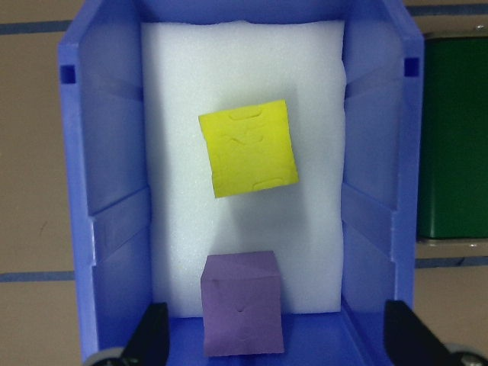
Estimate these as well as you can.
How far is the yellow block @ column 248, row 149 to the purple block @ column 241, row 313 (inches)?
My estimate is 4.7 inches.
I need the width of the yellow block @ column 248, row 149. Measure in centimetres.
I'd estimate 5.7 centimetres.
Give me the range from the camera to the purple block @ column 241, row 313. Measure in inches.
10.2 inches or so.
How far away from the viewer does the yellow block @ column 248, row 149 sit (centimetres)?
The camera is 24.3 centimetres from the yellow block @ column 248, row 149.
